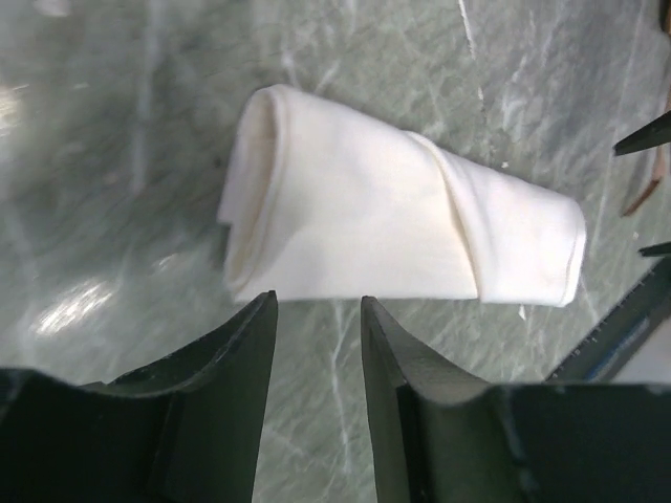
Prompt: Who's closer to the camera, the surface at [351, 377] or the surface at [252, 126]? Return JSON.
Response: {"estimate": "surface at [252, 126]"}

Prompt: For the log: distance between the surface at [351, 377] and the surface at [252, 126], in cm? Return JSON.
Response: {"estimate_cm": 17}

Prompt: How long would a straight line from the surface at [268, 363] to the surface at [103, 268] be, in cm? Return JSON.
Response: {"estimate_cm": 9}

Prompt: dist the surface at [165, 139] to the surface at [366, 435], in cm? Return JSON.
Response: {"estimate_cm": 24}

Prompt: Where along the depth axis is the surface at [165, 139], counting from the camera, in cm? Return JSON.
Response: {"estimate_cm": 17}

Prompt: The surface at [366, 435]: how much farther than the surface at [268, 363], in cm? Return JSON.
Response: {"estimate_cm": 16}

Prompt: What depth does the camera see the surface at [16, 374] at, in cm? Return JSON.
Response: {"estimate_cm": 3}

